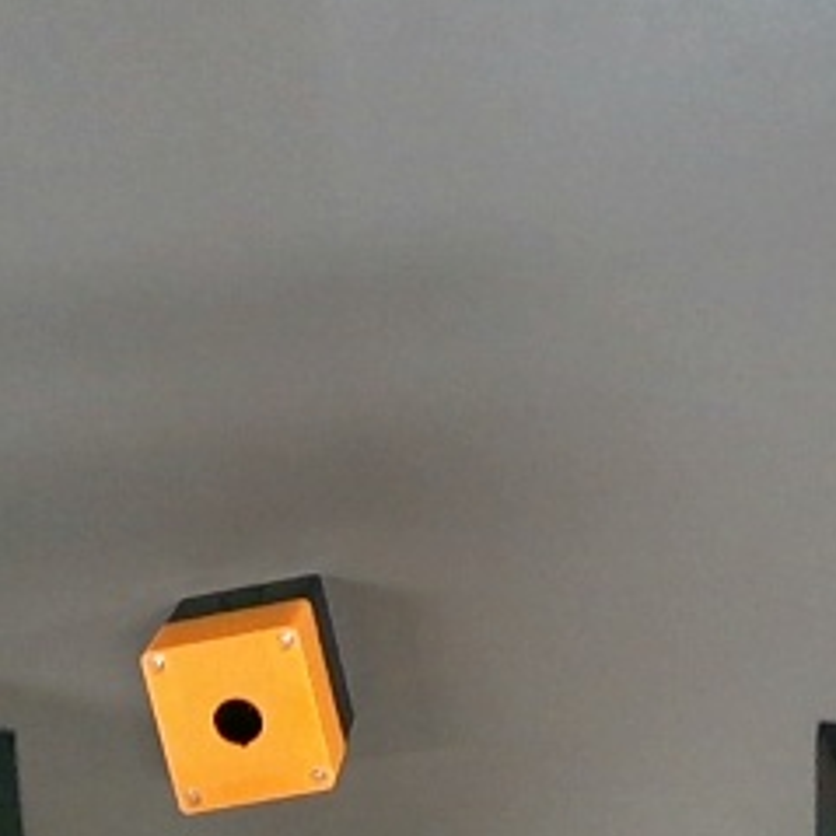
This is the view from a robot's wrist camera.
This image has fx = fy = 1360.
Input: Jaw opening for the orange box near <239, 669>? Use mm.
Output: 84
